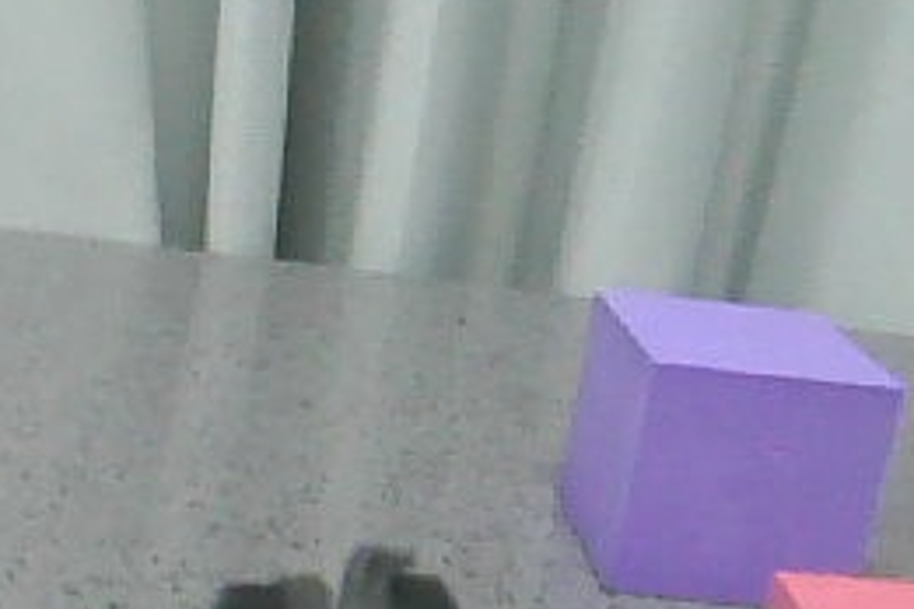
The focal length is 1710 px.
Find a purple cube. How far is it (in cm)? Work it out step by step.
Location: (733, 425)
Opposite edges: (571, 433), (883, 473)
Apparent size = sqrt((883 - 571)^2 + (473 - 433)^2) = 315 px
Physical size: about 8.0 cm
Distance from the camera = focal length * physical size / apparent size = 1710 * 8.0 / 315 = 43.4 cm
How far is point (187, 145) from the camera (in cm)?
67.7
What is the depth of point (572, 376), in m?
0.576
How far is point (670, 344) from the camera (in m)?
0.409
